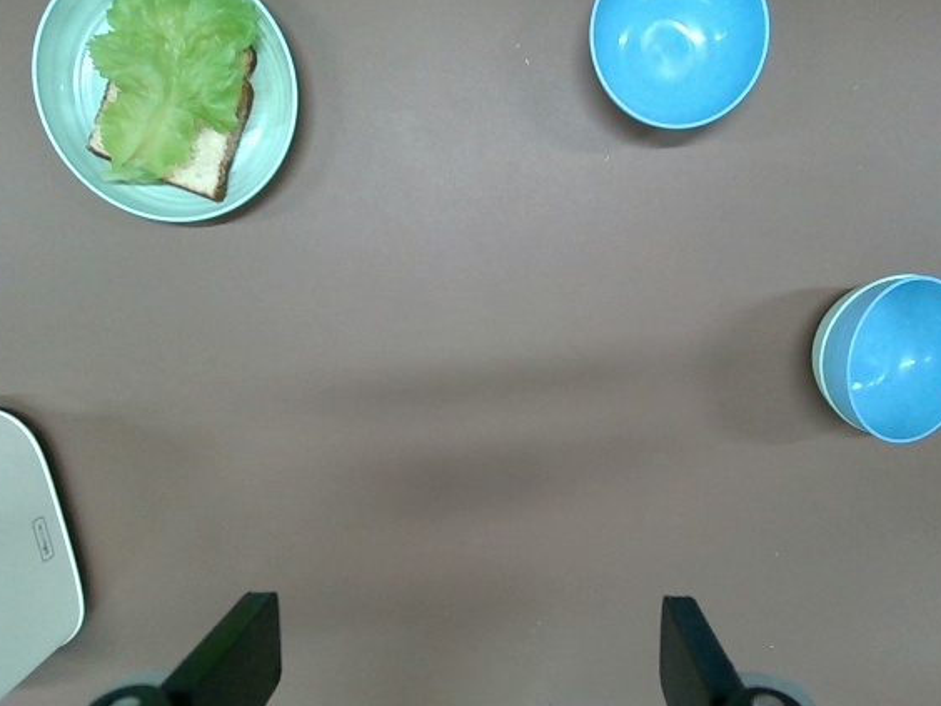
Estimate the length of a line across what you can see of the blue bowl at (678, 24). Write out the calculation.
Actual size: about 13.2 cm
Edges: (591, 43), (768, 43)
Apparent size = 768 - 591 = 177 px
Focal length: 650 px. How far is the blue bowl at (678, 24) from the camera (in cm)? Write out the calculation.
Distance = focal length * actual size / apparent size = 650 * 13.2 / 177 = 48.5 cm
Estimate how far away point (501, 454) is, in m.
0.585
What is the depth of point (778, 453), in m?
0.595
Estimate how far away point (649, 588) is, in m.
0.614
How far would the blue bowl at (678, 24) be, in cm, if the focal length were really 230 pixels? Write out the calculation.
Distance = focal length * actual size / apparent size = 230 * 13.2 / 177 = 17.2 cm
